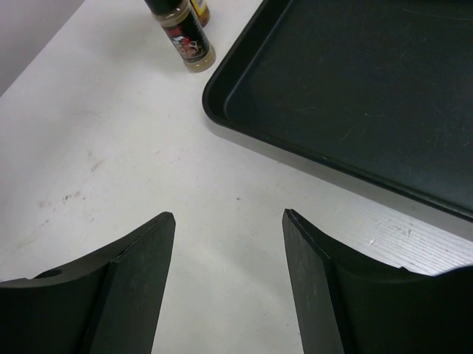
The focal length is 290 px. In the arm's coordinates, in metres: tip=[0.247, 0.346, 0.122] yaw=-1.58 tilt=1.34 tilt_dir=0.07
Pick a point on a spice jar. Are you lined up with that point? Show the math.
Spice jar: at (174, 15)
Spot straight below the gripper: (272, 255)
Error right in the picture: about -0.061 m
Error up in the picture: about 0.217 m
Picture right, in the arm's axes = (cos(yaw), sin(yaw)) = (cos(-1.58), sin(-1.58)) = (-0.009, -1.000)
Picture up, in the arm's axes = (-sin(yaw), cos(yaw)) = (1.000, -0.009)
Move = error right * picture right + error up * picture up = -0.061 * (-0.009, -1.000) + 0.217 * (1.000, -0.009) = (0.218, 0.059) m
New position = tip + move = (0.247, 0.346) + (0.218, 0.059) = (0.465, 0.405) m
Length of the move = sqrt(0.218^2 + 0.059^2) = 0.226 m
Lined up (within 0.02 m)? 0.226 >= 0.02, so no
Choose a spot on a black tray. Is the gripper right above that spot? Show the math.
Black tray: at (355, 85)
Spot straight below the gripper: (272, 255)
Error right in the picture: about 0.092 m
Error up in the picture: about 0.149 m
Picture right, in the arm's axes = (cos(yaw), sin(yaw)) = (cos(-1.58), sin(-1.58)) = (-0.009, -1.000)
Picture up, in the arm's axes = (-sin(yaw), cos(yaw)) = (1.000, -0.009)
Move = error right * picture right + error up * picture up = 0.092 * (-0.009, -1.000) + 0.149 * (1.000, -0.009) = (0.148, -0.093) m
New position = tip + move = (0.247, 0.346) + (0.148, -0.093) = (0.395, 0.253) m
Length of the move = sqrt(0.148^2 + (-0.093)^2) = 0.175 m
Lined up (within 0.02 m)? 0.175 >= 0.02, so no
